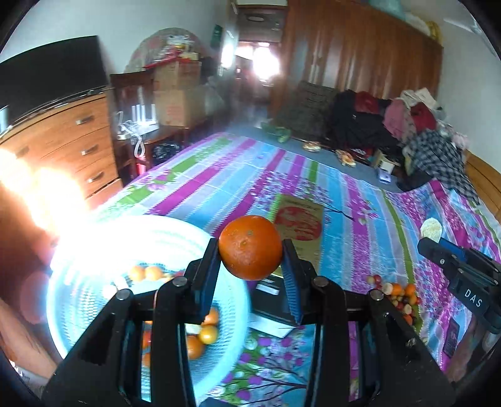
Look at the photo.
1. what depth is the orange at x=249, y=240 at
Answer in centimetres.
10.2 cm
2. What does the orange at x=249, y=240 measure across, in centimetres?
3.6 cm
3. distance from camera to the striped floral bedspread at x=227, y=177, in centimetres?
62.5 cm
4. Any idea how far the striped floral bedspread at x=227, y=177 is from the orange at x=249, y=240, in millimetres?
537 mm
